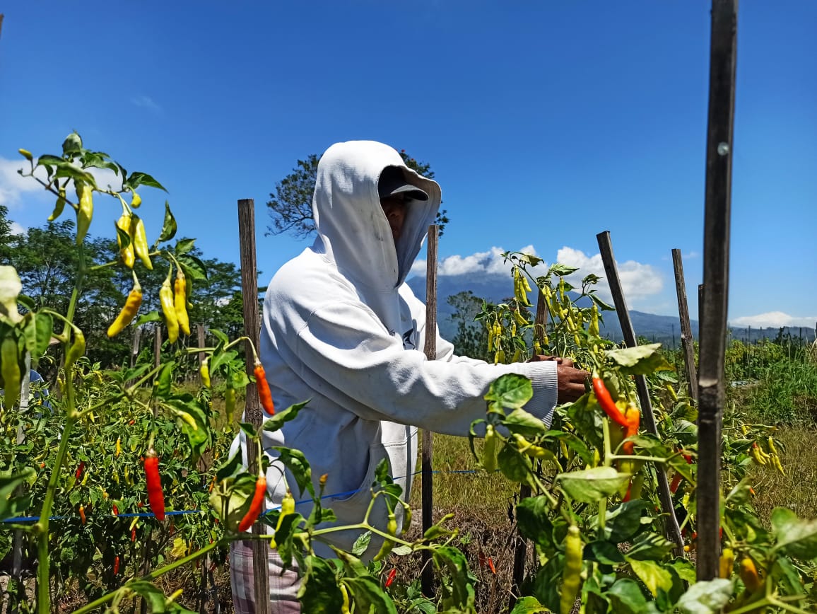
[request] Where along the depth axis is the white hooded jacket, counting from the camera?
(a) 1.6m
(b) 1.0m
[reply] (a)
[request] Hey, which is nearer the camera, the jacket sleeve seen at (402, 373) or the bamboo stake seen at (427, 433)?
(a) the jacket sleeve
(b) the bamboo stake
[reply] (a)
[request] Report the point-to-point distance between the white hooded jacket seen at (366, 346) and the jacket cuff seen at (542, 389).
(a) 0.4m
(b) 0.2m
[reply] (a)
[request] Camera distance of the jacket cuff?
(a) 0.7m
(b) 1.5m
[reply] (b)
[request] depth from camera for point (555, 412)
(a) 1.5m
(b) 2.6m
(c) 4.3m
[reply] (a)
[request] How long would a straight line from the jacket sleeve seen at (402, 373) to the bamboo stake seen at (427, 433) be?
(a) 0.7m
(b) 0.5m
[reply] (a)
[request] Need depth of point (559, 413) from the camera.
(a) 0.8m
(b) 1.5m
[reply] (b)
